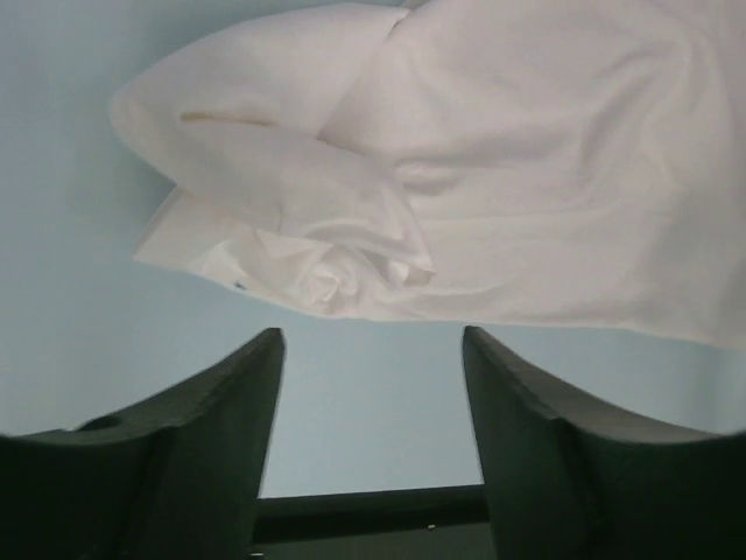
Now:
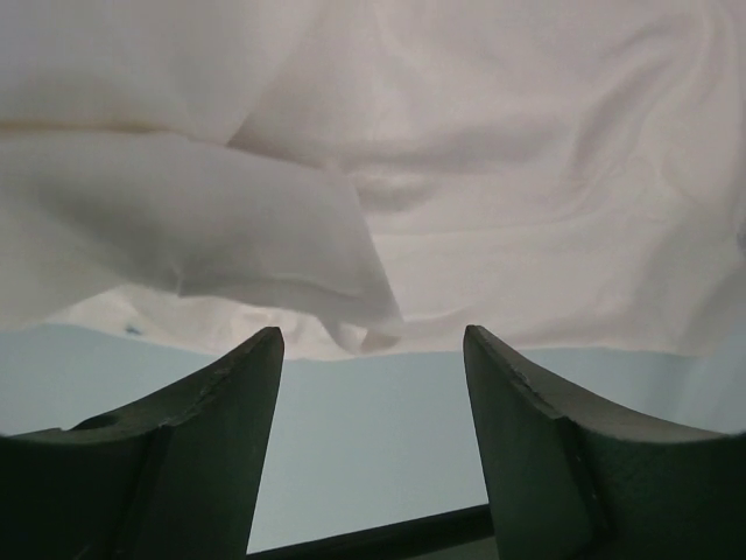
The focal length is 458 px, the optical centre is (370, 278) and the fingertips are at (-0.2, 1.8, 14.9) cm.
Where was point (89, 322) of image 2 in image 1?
[212, 276]
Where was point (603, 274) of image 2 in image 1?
[621, 261]
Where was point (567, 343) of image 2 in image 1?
[593, 323]
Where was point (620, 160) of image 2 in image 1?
[623, 159]
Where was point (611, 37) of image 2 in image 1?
[601, 61]
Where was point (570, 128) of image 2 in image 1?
[574, 134]
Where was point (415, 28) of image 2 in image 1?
[441, 64]
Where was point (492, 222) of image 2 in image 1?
[513, 210]
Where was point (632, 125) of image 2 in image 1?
[630, 130]
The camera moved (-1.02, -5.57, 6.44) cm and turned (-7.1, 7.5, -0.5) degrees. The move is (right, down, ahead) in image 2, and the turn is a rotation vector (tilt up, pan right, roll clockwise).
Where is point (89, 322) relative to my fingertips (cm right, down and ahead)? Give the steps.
In image 1: (212, 276)
Lens distortion: small
Without the rotation = (212, 276) rotated by (7.1, -7.5, 0.5) degrees = (140, 215)
Shift in y = 215 - 322 = -107 px
Pixels from centre = 215 - 278 = -63 px
Depth = (focal length × move down - pixels from centre × move ahead) / shift = (458 × (-5.57) - (-63) × 6.44) / (-107) = (-2551.06 - (-405.72)) / (-107) = -2145.34 / (-107) = 20.0 cm
Right of the camera = (x - centre x) × depth / focal length = (89 - 370) × 20.0 / 458 = -12.3 cm
Down from the camera = (y - centre y) × depth / focal length = (322 - 278) × 20.0 / 458 = 1.9 cm
From the fingertips = (right, down, depth) - fingertips = (-12.3, 1.9, 20.0) - (-0.2, 1.8, 14.9) = (-12.1, 0.1, 5.1) cm
Between the fingers? no
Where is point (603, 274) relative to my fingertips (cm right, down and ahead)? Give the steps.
In image 1: (621, 261)
Lens distortion: small
Without the rotation = (621, 261) rotated by (7.1, -7.5, 0.5) degrees = (551, 208)
Shift in y = 208 - 274 = -66 px
Pixels from centre = 208 - 278 = -70 px
Depth = (focal length × move down - pixels from centre × move ahead) / shift = (458 × (-5.57) - (-70) × 6.44) / (-66) = (-2551.06 - (-450.8)) / (-66) = -2100.26 / (-66) = 31.8 cm
Right of the camera ≈ 16.4 cm
Down from the camera ≈ -0.2 cm
From the fingertips = (right, down, depth) - fingertips = (16.4, -0.2, 31.8) - (-0.2, 1.8, 14.9) = (16.6, -2.0, 16.9) cm
Between the fingers? no
